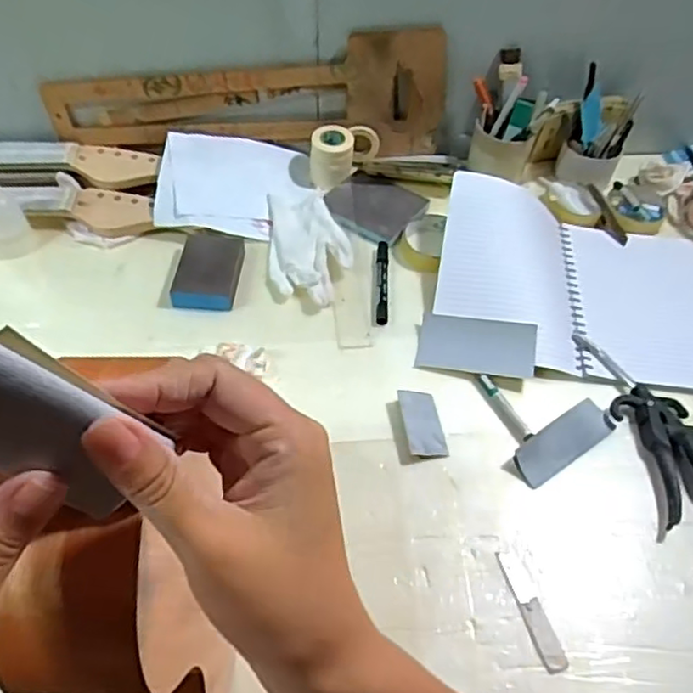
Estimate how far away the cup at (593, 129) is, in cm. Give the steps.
Endpoints: (596, 65), (556, 179)
True size ≈ 16.3 cm
Size in pixels = √((596 - 556)² + (179 - 65)²) = 121 px
Focal length ≈ 660 px
Distance = focal length · true size / size in pixels = 660 · 16.3 / 121 = 88.9 cm
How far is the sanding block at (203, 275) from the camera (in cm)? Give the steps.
Endpoints: (214, 232), (195, 310)
True size ≈ 9.4 cm
Size in pixels = √((214 - 195)² + (310 - 232)²) = 80 px
Distance = focal length · true size / size in pixels = 660 · 9.4 / 80 = 77.5 cm
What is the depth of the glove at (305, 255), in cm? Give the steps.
Endpoints: (315, 190), (315, 304)
True size ≈ 14.0 cm
Size in pixels = 304 - 190 = 114 px
Distance = focal length · true size / size in pixels = 660 · 14.0 / 114 = 81.1 cm
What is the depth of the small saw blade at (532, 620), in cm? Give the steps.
Endpoints: (507, 552), (560, 672)
True size ≈ 11.3 cm
Size in pixels = √((560 - 507)² + (672 - 552)²) = 131 px
Distance = focal length · true size / size in pixels = 660 · 11.3 / 131 = 56.9 cm
